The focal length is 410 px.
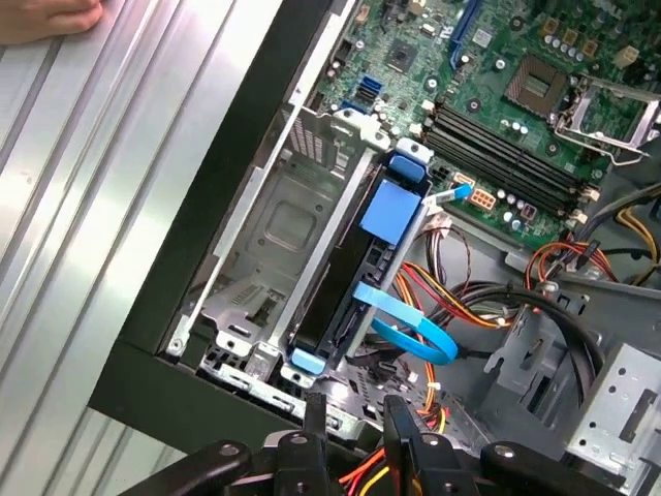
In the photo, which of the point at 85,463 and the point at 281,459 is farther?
the point at 85,463

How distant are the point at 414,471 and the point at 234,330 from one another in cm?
13.9

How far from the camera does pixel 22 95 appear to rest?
1.121 ft

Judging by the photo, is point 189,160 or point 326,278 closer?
point 326,278

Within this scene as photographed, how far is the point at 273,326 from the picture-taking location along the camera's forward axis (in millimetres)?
229

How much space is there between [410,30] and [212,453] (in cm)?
33.9

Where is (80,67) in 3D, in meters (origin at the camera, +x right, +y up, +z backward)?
(-0.212, 0.158, -0.342)

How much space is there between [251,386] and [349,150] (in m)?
0.138

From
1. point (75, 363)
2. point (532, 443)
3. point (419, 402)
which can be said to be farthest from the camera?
point (75, 363)

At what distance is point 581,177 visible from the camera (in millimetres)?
337

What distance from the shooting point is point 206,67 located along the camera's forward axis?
347mm

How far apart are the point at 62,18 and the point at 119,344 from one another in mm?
289

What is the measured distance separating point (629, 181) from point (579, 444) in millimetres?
253

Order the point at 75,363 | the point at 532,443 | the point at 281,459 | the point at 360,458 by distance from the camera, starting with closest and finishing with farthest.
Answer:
1. the point at 281,459
2. the point at 360,458
3. the point at 532,443
4. the point at 75,363

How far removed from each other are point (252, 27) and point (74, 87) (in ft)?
0.523

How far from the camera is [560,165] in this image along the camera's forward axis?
33.8cm

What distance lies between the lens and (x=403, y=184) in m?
0.200

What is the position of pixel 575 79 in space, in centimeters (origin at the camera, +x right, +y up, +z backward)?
(20.2, 14.4, -33.3)

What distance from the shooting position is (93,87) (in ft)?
1.129

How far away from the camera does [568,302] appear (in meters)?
0.313

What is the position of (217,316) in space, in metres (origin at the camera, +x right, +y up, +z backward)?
(-0.057, -0.032, -0.205)

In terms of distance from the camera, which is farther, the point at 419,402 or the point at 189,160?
the point at 189,160

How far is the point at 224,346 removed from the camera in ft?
0.649
